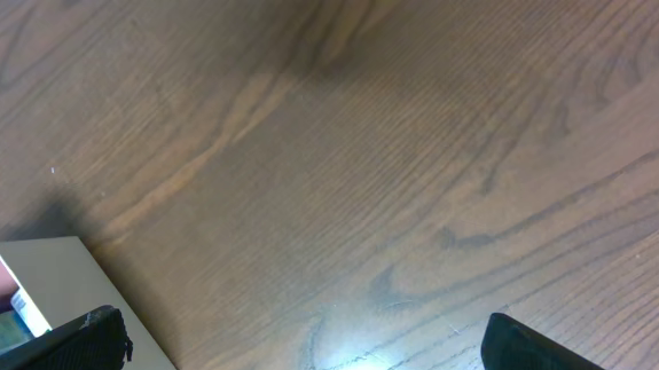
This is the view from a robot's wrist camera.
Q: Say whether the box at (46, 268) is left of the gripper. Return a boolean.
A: True
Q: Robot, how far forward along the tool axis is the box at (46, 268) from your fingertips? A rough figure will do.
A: 21 centimeters ahead.
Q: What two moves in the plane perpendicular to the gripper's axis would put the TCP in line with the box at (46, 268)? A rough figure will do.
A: Shift 23 centimeters to the left and 12 centimeters down.
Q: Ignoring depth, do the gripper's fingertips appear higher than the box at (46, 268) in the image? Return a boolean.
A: False.
